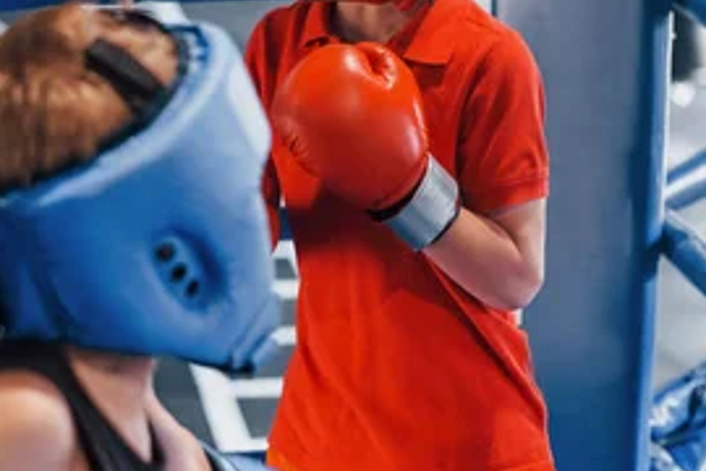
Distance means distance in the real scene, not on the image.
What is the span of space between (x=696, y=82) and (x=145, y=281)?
4.78m

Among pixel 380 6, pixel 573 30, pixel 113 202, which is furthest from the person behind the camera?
pixel 573 30

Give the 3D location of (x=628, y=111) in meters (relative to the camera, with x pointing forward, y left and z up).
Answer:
(2.17, -0.31, 0.14)

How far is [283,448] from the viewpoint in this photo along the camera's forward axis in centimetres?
185

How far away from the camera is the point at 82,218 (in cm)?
121

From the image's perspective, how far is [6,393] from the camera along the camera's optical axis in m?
1.23

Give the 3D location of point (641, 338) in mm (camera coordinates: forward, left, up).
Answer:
(2242, -332, -118)

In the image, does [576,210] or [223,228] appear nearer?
[223,228]

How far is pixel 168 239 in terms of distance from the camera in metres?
1.24

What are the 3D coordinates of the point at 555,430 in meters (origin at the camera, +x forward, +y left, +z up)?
(2.31, -0.24, -0.23)

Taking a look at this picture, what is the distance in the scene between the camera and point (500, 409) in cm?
178

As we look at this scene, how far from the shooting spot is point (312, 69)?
5.32 feet

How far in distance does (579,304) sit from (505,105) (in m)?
0.59

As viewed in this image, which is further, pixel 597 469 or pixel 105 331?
pixel 597 469

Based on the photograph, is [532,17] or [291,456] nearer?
[291,456]

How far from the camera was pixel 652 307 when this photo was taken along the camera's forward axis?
2.25 meters

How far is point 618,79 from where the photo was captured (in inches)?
85.5

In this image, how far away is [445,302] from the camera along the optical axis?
176 cm

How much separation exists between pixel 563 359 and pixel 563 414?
0.22 feet

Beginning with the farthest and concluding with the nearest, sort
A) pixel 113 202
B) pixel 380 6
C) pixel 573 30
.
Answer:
pixel 573 30, pixel 380 6, pixel 113 202

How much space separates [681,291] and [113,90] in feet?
10.4

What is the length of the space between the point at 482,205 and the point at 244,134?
19.2 inches

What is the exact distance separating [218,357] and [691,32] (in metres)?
4.50
